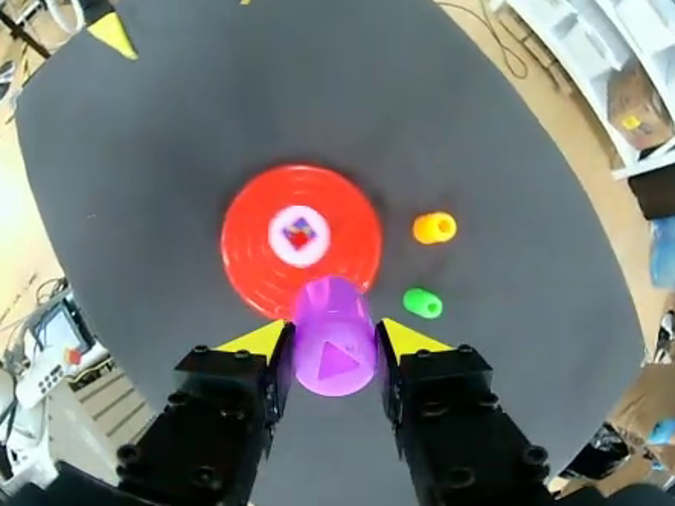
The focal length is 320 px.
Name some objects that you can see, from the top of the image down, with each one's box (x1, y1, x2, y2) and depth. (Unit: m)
- red plate: [221, 165, 381, 319], 0.323 m
- green plastic cylinder: [402, 288, 443, 319], 0.318 m

